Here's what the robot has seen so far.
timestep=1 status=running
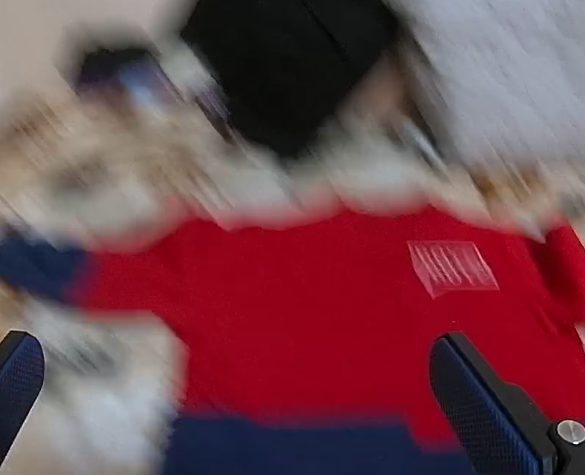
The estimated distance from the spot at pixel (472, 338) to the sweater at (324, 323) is 151 mm.
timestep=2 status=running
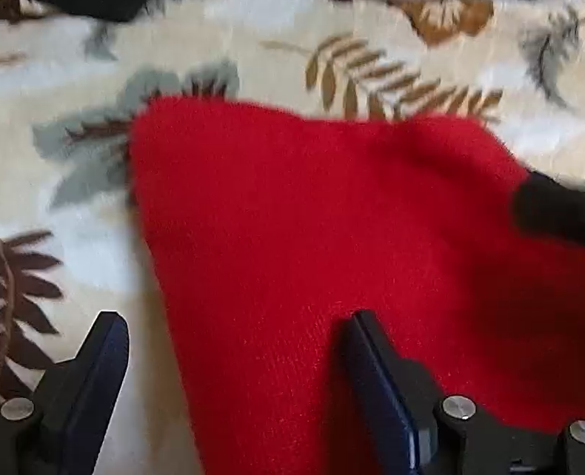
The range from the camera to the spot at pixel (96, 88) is 292 mm.
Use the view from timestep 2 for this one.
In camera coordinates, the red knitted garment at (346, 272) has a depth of 152 mm.
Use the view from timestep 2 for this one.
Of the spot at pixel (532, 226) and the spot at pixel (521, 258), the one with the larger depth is the spot at pixel (521, 258).
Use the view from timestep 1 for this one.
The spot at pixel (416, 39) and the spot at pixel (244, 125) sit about 310 mm from each other.
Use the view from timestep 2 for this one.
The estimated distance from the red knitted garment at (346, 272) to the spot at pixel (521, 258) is 69 mm.
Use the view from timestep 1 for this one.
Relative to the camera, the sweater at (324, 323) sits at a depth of 445 mm.
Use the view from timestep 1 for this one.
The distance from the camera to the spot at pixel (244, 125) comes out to 718 mm.
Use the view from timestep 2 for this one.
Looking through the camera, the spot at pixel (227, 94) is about 300 mm away.
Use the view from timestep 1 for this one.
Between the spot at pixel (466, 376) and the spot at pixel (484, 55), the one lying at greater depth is the spot at pixel (484, 55).
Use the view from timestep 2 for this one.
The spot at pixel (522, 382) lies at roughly 129 mm from the camera.
